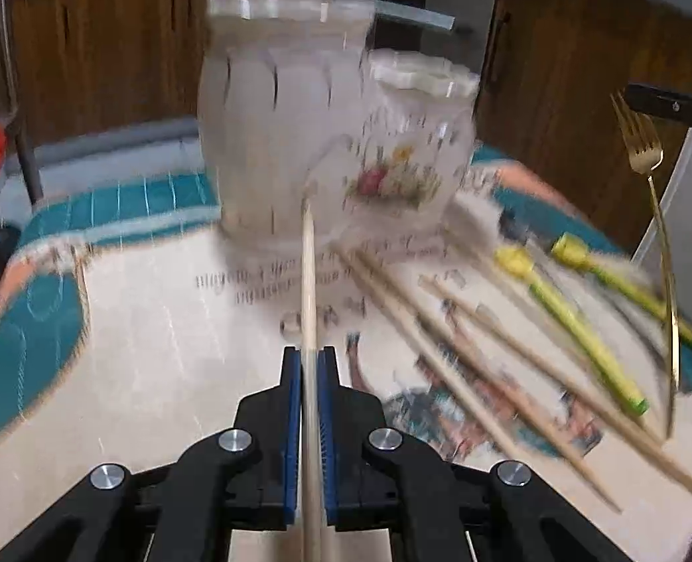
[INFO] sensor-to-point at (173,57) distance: 49.8in
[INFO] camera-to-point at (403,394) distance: 6.5in
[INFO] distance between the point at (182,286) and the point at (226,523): 6.1in
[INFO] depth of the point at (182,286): 7.7in
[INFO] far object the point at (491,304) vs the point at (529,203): the point at (529,203)
